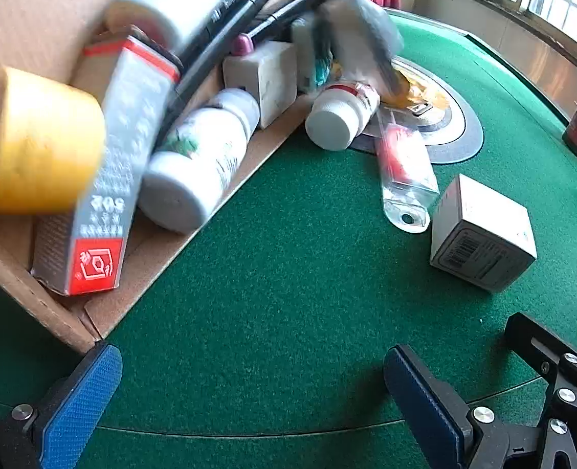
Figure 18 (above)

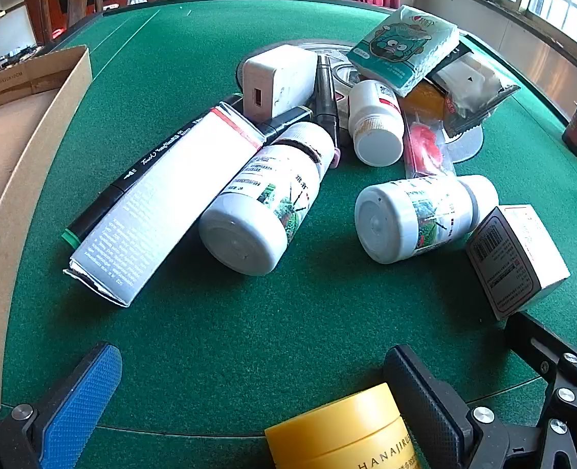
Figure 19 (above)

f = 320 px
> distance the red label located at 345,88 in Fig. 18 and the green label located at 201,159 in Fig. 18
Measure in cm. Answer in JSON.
{"answer_cm": 11.4}
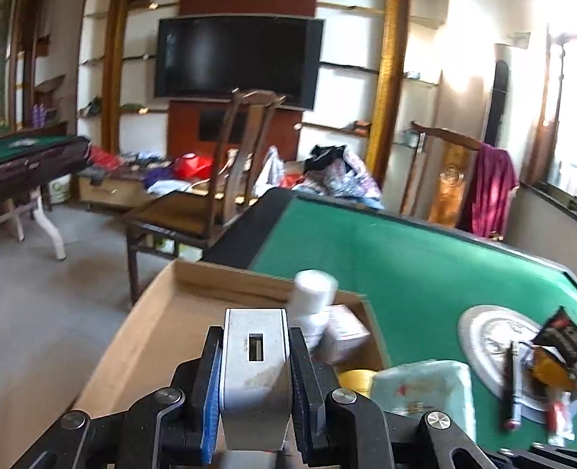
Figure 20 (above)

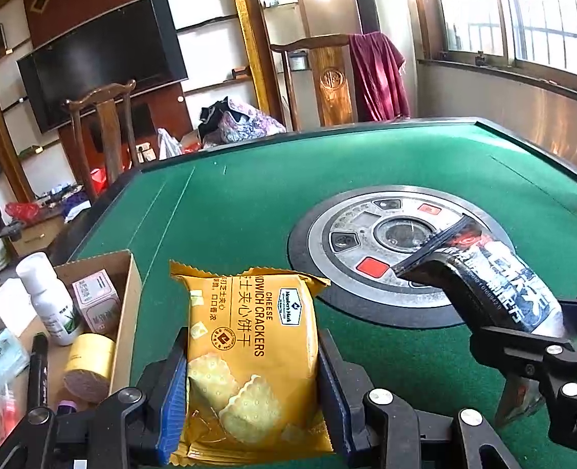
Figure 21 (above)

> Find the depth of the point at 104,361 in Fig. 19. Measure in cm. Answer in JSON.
{"answer_cm": 8.7}
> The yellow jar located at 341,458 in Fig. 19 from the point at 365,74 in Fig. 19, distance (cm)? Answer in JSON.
{"answer_cm": 21.4}
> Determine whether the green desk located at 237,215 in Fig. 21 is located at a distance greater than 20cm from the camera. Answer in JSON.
{"answer": true}
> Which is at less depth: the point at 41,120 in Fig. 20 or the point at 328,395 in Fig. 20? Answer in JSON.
{"answer": "point at 328,395 in Fig. 20"}
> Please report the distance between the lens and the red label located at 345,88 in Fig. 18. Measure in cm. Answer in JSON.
{"answer_cm": 18.1}
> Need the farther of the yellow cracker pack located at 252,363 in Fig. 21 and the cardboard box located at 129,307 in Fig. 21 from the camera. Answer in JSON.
{"answer": "cardboard box"}
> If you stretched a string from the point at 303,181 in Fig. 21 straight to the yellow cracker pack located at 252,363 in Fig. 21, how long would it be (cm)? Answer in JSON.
{"answer_cm": 36.6}
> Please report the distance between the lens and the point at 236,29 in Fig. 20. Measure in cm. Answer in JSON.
{"answer_cm": 189.5}
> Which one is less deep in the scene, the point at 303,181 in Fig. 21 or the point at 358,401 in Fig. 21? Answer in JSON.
{"answer": "point at 358,401 in Fig. 21"}
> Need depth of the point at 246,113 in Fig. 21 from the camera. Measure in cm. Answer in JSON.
{"answer_cm": 177.8}
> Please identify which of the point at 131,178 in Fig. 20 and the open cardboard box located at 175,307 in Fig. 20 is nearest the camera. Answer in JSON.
{"answer": "open cardboard box located at 175,307 in Fig. 20"}
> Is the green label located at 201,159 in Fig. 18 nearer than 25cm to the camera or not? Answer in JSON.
{"answer": true}
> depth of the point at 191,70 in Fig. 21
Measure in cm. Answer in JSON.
{"answer_cm": 195.0}
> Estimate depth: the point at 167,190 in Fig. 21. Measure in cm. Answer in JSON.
{"answer_cm": 50.6}
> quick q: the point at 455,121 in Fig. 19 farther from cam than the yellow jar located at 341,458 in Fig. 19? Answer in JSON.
{"answer": true}
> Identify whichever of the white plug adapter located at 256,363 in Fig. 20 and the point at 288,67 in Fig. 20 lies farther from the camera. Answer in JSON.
{"answer": "point at 288,67 in Fig. 20"}
